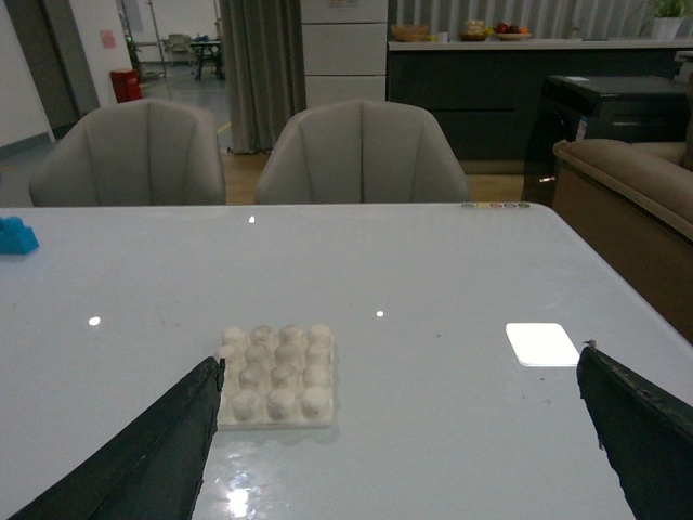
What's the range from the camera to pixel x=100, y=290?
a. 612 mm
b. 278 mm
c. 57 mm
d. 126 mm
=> a.
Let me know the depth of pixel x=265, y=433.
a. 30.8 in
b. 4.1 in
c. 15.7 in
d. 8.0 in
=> c.
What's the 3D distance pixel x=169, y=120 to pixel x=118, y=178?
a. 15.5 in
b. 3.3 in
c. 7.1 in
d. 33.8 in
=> c.
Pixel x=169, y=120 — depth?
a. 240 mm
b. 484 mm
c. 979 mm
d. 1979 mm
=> c.
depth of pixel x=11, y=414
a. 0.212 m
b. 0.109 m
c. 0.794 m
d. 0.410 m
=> d.
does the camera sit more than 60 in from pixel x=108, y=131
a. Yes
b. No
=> b.
